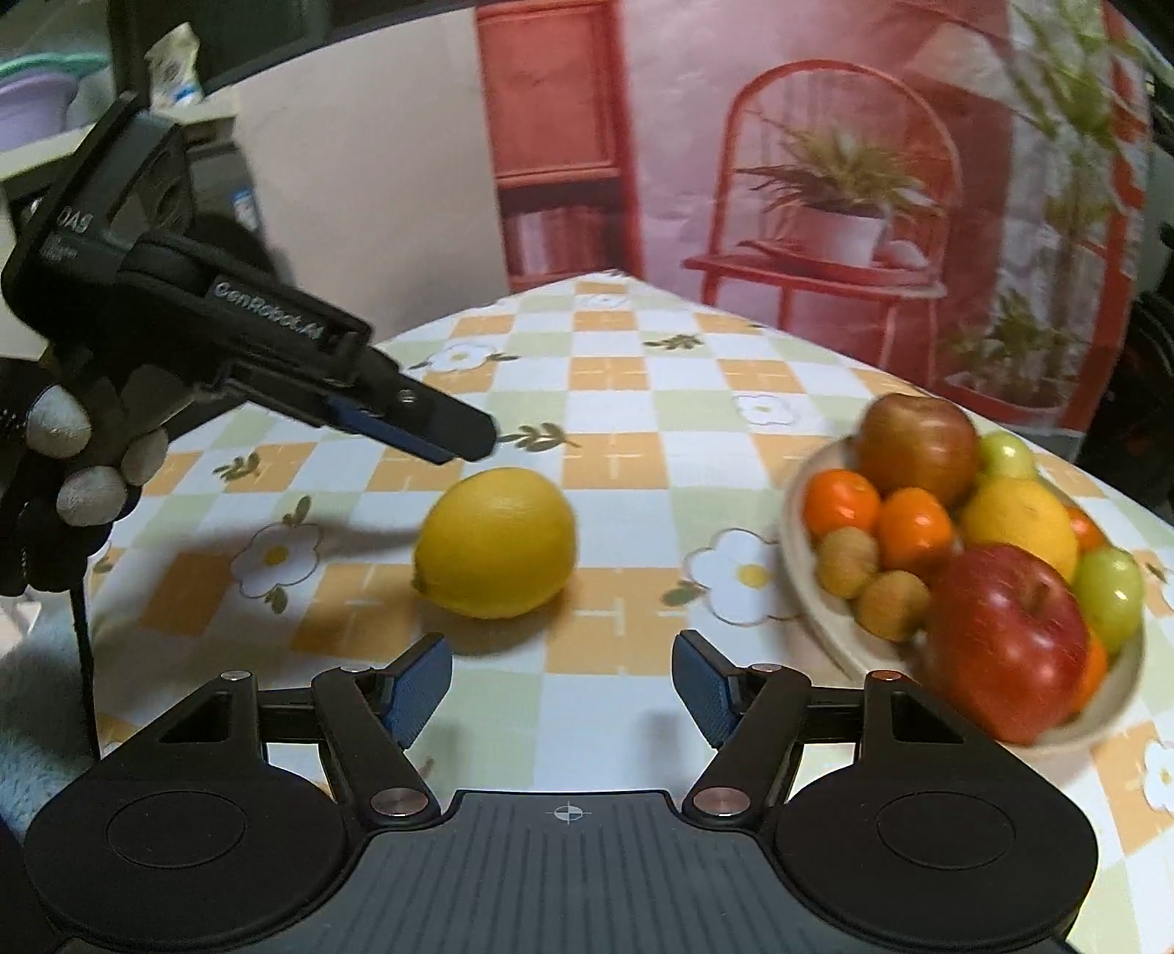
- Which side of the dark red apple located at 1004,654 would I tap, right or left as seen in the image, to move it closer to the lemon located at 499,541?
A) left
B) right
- B)
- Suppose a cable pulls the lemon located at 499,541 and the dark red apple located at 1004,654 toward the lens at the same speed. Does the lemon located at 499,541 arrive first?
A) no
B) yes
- A)
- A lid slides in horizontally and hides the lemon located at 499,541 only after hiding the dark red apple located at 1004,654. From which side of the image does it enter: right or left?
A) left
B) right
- B)
